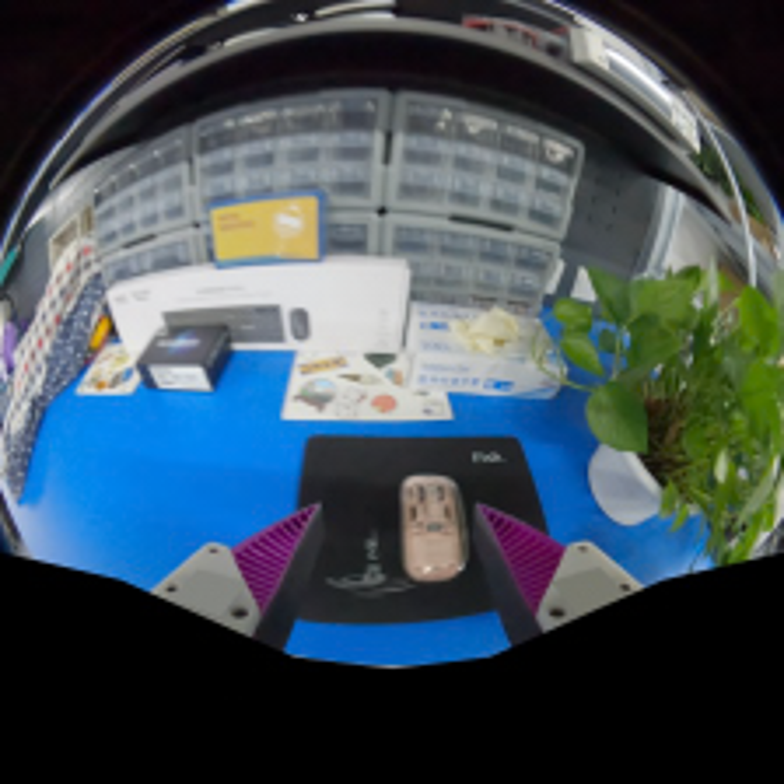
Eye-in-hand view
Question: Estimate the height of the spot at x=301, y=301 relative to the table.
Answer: It's 8.8 centimetres up.

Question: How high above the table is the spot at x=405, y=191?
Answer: Its height is 23.3 centimetres.

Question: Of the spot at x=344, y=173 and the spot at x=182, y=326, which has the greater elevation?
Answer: The spot at x=344, y=173 is higher.

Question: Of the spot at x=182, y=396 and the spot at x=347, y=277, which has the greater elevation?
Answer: It's the spot at x=347, y=277.

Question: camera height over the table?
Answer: The camera is at 28.8 centimetres.

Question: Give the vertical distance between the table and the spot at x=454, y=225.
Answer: Its height is 19.1 centimetres.

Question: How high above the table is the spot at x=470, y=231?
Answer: Its height is 18.4 centimetres.

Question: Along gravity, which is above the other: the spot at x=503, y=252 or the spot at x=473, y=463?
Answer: It's the spot at x=503, y=252.

